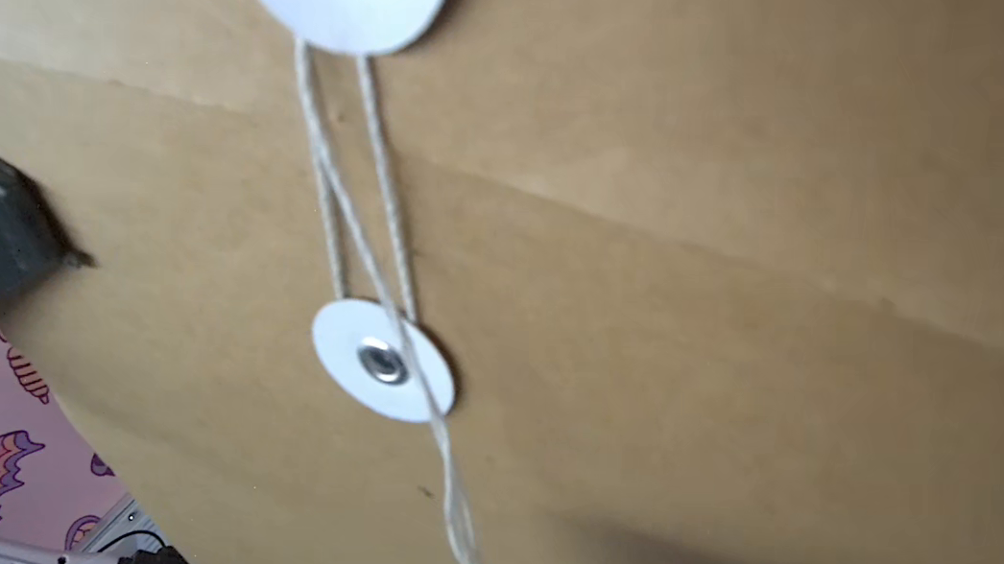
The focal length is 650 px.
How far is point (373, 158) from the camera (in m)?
0.072
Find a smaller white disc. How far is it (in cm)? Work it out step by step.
Position in the image: (360, 355)
Edge pixels: (313, 320), (454, 402)
Span in the image = √((454 - 313)² + (402 - 320)²) = 163 px
Real span ≈ 2.4 cm
Distance = focal length × real span / span in the image = 650 × 2.4 / 163 = 9.6 cm
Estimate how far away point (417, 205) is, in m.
0.074
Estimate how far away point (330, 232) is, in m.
0.083
